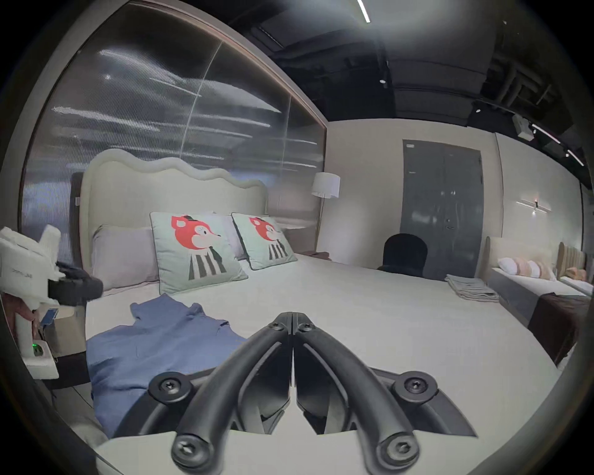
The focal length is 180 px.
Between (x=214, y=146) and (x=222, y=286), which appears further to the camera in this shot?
(x=214, y=146)

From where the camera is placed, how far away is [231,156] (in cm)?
130.8

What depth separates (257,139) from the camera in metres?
1.532

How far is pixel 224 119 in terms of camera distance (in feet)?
3.813

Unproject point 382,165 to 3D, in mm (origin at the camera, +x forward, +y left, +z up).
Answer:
(2434, -1366, 1166)

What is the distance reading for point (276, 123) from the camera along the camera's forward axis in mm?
1734

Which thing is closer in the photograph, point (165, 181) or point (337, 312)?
point (337, 312)

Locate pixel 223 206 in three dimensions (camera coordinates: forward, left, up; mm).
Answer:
(1252, 557, 247)

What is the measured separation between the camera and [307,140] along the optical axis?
2.348 m

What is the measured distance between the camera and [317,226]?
9.614 ft

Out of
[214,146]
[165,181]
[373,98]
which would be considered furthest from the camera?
[373,98]

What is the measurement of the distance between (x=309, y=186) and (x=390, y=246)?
1457 millimetres

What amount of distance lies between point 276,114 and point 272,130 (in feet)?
0.824

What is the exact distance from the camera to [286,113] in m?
1.853

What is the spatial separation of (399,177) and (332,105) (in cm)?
192.4

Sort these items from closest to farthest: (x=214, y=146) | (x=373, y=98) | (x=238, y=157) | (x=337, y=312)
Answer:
(x=337, y=312) < (x=214, y=146) < (x=238, y=157) < (x=373, y=98)

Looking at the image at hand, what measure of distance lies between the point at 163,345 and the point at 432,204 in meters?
3.063

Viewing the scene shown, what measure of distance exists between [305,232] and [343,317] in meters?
2.091

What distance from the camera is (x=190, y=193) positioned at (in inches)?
39.51

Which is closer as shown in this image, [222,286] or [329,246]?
[222,286]

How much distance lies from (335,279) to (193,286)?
70.2 cm

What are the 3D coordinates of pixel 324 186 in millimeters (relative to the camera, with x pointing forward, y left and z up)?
(2158, -344, 660)

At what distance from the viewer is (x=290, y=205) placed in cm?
220.0
